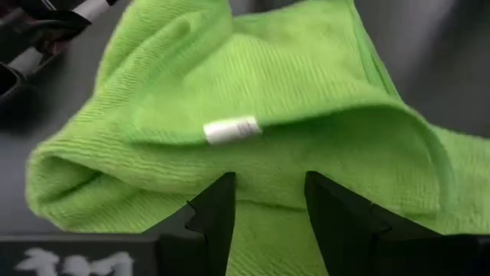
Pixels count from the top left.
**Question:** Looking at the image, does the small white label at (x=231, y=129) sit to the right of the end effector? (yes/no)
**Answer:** no

